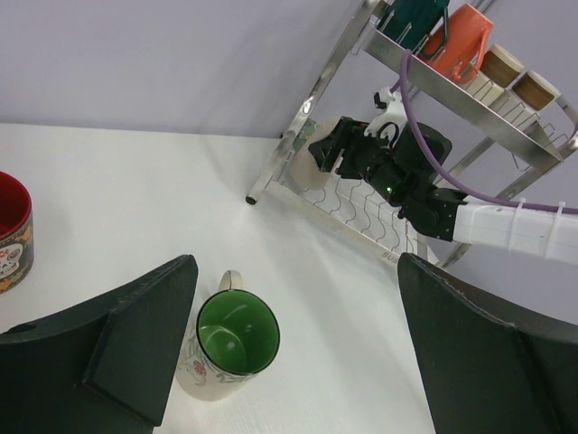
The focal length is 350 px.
Who is nearer to the camera, point 470,48 or point 422,351?
Point 422,351
Between point 13,264 and point 67,59, how much farther out is the latter, in centimeters?
13.3 centimetres
point 336,313 or point 554,322 nearer to camera
Point 554,322
What's the depth to point 405,392, in centimeters?
58.8 centimetres
dist point 405,392 to point 422,351, in centimeters?
55.0 centimetres
